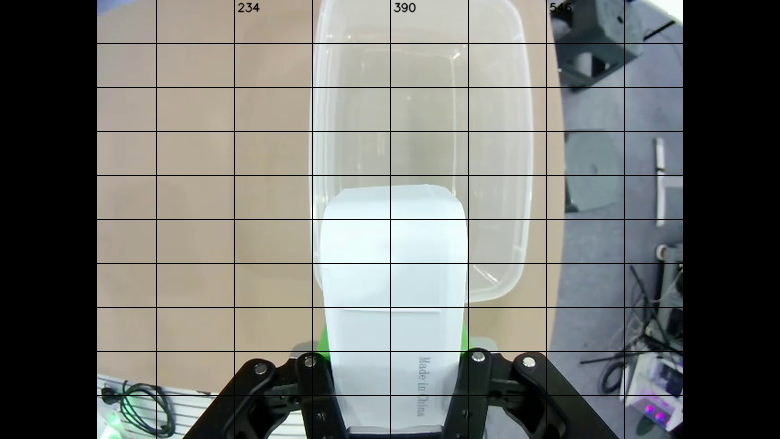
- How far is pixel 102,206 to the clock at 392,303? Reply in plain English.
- It comes to 47.3 cm.
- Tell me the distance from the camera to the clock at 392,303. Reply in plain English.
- It's 10.0 cm away.
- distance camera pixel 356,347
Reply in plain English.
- 10.2 cm.
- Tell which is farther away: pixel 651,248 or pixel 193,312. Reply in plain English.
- Looks like pixel 651,248.
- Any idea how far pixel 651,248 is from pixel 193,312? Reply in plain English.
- Around 220.7 cm, point to point.
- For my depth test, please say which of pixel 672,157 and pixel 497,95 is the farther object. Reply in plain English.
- Probably pixel 672,157.
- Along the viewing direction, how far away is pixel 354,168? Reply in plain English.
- Somewhere near 38.6 cm.
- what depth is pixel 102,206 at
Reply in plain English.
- Looks like 34.0 cm.
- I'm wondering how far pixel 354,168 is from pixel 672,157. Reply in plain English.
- Around 220.6 cm, point to point.
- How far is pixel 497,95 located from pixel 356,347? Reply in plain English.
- roughly 34.8 cm
